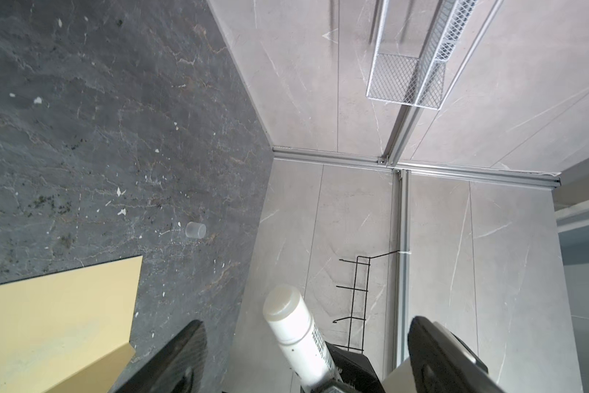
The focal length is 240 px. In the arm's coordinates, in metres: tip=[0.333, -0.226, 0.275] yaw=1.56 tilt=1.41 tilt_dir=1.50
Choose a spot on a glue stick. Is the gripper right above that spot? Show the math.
Glue stick: at (297, 335)
Spot straight below the gripper: left of the picture
Error right in the picture ~ 0.022 m
Error up in the picture ~ -0.039 m
Picture right, in the arm's axes = (cos(yaw), sin(yaw)) = (cos(1.56), sin(1.56)) = (0.011, 1.000)
Picture up, in the arm's axes = (-sin(yaw), cos(yaw)) = (-1.000, 0.011)
Move = error right * picture right + error up * picture up = 0.022 * (0.011, 1.000) + (-0.039) * (-1.000, 0.011) = (0.039, 0.022) m
Goal = tip + move = (0.333, -0.226) + (0.039, 0.022) = (0.372, -0.204) m
Length of the move = sqrt(0.039**2 + 0.022**2) = 0.045 m
Lined up (within 0.02 m)? 0.045 >= 0.02, so no
